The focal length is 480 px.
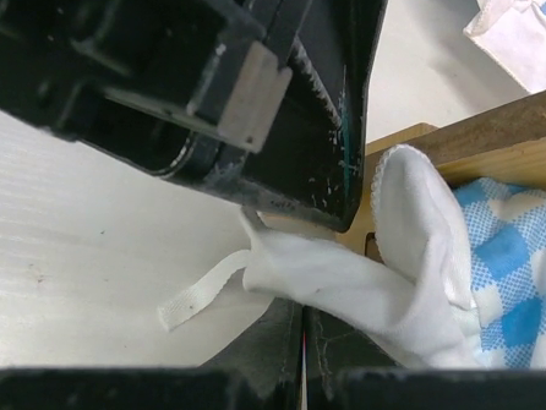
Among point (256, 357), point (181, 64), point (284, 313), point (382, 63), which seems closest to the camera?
point (181, 64)

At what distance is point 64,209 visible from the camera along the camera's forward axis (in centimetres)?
18.2

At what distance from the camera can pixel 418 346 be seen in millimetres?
94

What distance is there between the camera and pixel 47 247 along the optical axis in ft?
0.586

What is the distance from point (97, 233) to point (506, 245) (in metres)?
0.145

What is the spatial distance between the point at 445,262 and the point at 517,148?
27 mm

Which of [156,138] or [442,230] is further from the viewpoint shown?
[442,230]

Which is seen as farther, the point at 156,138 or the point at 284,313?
the point at 284,313

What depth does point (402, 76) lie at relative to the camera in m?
0.250

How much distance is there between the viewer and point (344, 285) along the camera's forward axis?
0.103m

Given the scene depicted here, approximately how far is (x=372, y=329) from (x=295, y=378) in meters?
0.030

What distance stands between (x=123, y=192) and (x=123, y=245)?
0.020 meters

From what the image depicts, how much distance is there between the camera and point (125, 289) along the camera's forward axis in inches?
7.37

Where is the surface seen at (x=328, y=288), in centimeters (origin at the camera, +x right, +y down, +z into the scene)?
(1.2, 1.8, 10.4)

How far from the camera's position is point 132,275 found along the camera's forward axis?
189 millimetres

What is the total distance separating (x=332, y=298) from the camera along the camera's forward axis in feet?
0.337

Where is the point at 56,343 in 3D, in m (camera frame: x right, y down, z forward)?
(-0.078, 0.050, 0.176)

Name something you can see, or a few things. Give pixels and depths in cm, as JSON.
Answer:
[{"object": "white frill", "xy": [409, 263], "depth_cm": 10.0}]
